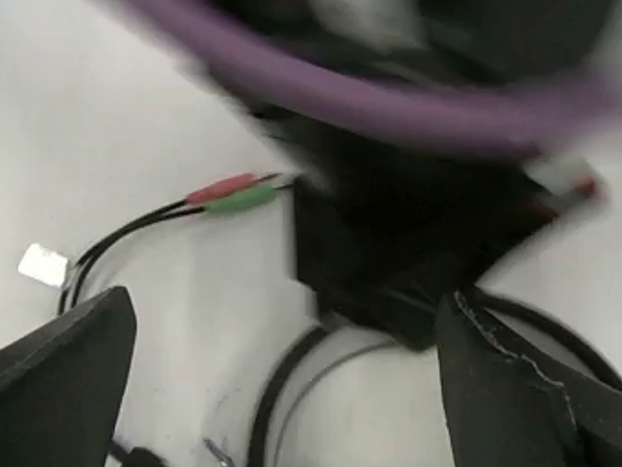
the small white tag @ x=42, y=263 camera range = 31.4 centimetres
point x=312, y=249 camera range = 24.3 centimetres
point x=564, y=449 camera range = 7.6 centimetres
